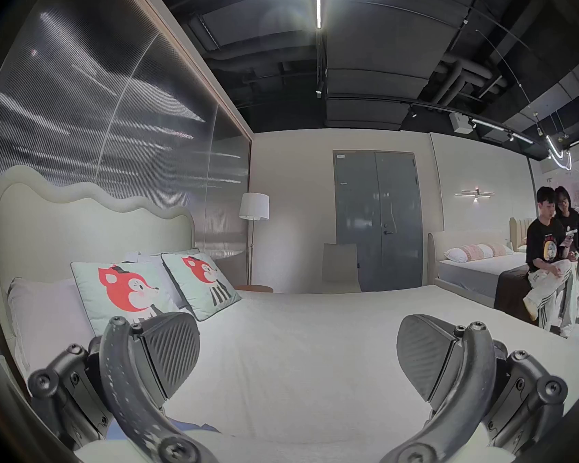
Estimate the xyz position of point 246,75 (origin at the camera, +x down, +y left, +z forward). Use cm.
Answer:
(-273.5, 81.3, 267.0)

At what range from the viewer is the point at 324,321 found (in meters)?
0.846

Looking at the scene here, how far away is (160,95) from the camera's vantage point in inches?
41.30

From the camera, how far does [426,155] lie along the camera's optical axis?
266.1 centimetres

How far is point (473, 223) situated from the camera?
96.00 inches

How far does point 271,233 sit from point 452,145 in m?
3.721

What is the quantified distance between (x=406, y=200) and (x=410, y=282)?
1.336 metres

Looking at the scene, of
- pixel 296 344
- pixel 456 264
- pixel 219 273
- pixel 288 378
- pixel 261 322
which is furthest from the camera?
pixel 456 264

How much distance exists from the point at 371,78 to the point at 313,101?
1521 mm

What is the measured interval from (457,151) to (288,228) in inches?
137.02

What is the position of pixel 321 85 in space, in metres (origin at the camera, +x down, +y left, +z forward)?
(-1.631, -0.336, 1.748)

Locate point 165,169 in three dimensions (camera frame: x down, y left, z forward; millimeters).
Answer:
(-466, 958, 1254)

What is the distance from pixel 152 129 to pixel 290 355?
62.61 inches

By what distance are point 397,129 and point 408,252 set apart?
6.942 feet

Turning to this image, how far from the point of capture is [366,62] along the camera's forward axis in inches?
57.72

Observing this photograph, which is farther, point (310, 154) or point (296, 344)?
point (310, 154)

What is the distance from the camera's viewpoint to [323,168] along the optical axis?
293.9 centimetres

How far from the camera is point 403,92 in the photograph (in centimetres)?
184.3

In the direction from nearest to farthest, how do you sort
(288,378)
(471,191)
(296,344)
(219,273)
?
(288,378)
(296,344)
(219,273)
(471,191)

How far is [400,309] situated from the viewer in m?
0.880

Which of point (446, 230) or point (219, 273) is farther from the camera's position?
point (446, 230)

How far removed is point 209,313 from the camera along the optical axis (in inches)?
34.90

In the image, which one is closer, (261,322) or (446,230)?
(261,322)
